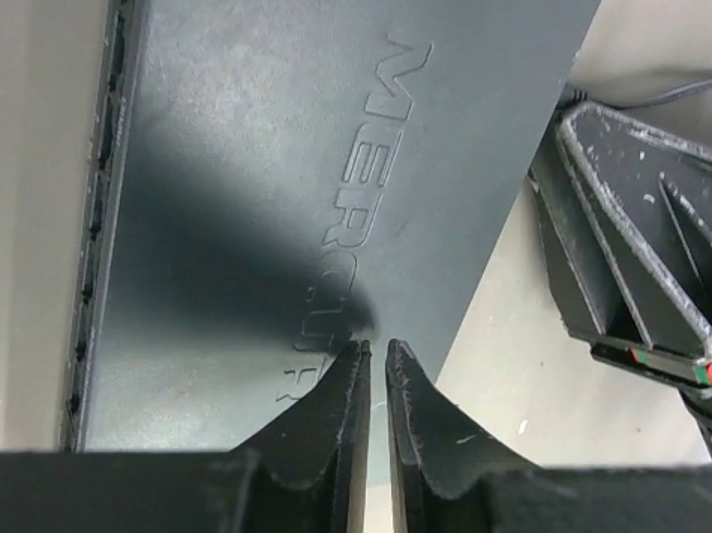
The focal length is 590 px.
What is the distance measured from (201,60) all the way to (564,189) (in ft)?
0.397

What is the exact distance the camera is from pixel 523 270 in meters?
0.219

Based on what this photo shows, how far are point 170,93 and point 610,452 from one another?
374 millimetres

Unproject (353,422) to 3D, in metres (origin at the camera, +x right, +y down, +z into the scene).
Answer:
(0.000, 0.027, 0.099)

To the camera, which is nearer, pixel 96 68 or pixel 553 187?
pixel 96 68

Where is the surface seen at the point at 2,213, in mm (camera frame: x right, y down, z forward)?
(-69, -10, 116)

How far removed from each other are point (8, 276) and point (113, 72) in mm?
49

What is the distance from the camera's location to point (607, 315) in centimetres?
19.8

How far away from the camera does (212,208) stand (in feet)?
0.367

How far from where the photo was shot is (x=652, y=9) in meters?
0.183

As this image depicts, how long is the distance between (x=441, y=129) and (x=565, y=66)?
0.038 m

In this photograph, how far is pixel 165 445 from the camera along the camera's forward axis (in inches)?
5.30

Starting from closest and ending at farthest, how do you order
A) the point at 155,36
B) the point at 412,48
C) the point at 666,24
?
the point at 155,36 → the point at 412,48 → the point at 666,24

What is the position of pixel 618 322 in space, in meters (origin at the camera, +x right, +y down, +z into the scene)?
(0.090, 0.019, 0.198)

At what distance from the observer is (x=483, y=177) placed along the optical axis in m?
0.145

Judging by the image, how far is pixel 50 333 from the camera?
0.134m

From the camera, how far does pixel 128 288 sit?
0.366 ft

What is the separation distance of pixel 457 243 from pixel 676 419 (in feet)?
1.160

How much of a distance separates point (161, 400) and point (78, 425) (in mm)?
17

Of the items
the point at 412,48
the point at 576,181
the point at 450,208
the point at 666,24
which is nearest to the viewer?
the point at 412,48

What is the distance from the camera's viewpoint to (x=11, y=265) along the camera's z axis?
0.122 metres

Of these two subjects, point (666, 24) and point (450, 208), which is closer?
point (450, 208)
